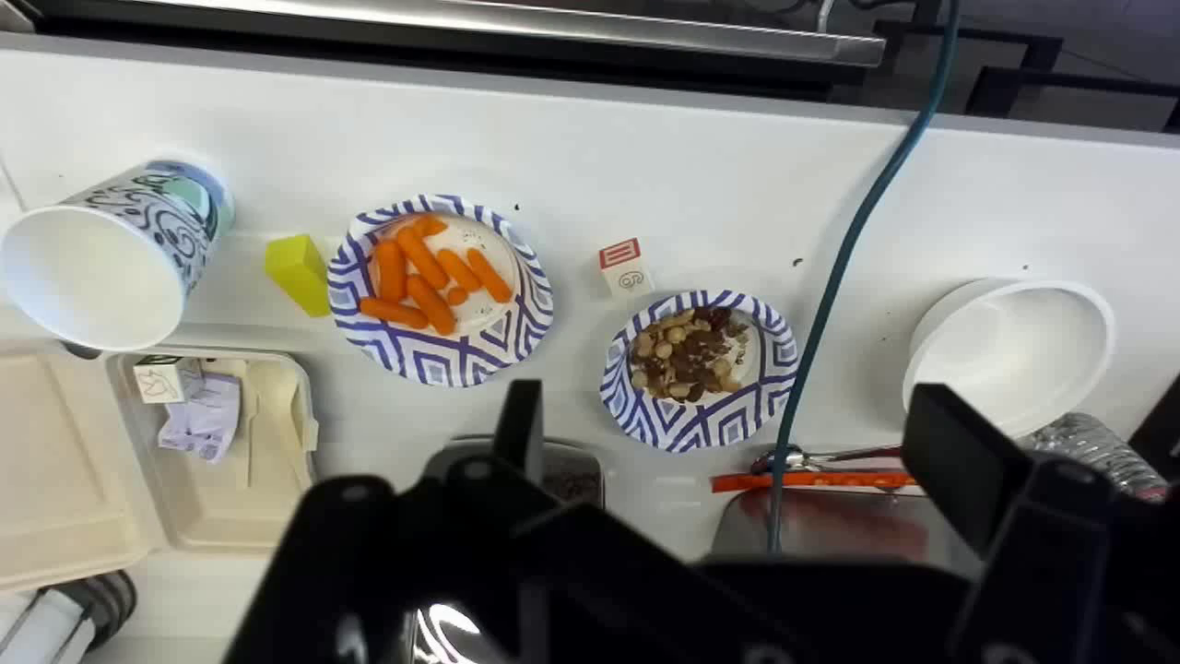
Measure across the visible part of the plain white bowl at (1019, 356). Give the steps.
Physical span ≈ 14.7 cm
Edges: (915, 329), (1103, 375)
Span in the image = sqrt((1103 - 915)^2 + (375 - 329)^2) = 194 px
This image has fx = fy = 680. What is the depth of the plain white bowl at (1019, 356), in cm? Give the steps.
Depth = focal length * physical span / span in the image = 680 * 14.7 / 194 = 51.5 cm
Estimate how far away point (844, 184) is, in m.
0.467
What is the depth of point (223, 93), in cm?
41.3
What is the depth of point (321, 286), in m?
0.474
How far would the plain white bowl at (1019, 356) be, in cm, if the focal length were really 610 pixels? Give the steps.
Depth = focal length * physical span / span in the image = 610 * 14.7 / 194 = 46.2 cm
